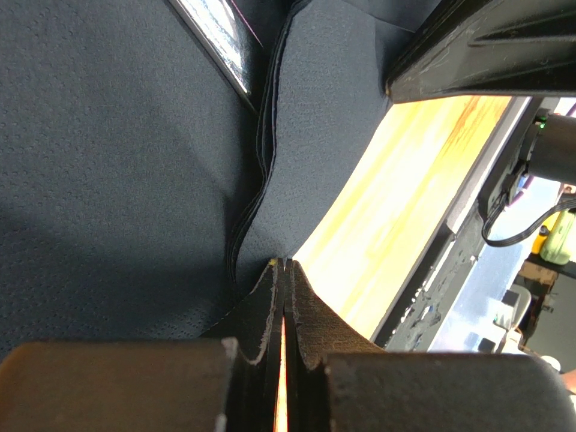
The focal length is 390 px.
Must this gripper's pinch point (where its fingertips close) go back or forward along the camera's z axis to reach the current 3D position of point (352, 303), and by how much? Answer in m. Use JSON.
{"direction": "forward", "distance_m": 0.078}

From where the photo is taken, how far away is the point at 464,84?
0.503ft

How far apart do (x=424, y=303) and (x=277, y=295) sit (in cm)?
26.7

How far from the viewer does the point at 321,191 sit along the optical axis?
6.09 inches

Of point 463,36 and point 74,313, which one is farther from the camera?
point 463,36

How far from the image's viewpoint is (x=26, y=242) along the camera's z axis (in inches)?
3.23

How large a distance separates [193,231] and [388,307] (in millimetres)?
207

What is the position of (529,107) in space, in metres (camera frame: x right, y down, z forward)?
(0.234, -0.105, 0.376)

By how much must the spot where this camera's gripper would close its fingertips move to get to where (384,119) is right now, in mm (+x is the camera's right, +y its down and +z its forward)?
(46, -65, 31)

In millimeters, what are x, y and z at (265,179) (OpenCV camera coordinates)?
(-7, -12, 126)

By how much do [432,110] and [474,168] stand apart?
0.14 m

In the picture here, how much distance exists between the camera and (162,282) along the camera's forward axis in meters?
0.11

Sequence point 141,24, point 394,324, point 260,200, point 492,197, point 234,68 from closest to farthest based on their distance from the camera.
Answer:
point 141,24 < point 234,68 < point 260,200 < point 394,324 < point 492,197

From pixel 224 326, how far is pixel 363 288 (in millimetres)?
160

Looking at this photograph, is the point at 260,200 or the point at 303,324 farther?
the point at 260,200

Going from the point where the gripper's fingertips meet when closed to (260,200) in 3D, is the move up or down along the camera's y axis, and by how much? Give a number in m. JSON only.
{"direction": "up", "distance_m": 0.026}

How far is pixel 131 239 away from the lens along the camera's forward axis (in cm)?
10.1

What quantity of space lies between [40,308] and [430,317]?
1.108ft

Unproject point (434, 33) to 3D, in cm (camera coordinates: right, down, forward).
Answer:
(5.3, -6.6, 14.1)

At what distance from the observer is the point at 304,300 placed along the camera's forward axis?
3.96 inches

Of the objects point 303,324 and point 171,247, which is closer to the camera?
point 303,324

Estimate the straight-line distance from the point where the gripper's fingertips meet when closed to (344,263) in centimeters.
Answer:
5.9

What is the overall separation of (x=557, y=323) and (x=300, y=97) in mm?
4569

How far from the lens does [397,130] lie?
7.62 inches

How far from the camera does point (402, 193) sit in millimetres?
227

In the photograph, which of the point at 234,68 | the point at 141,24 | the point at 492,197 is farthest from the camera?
the point at 492,197

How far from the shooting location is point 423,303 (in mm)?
335
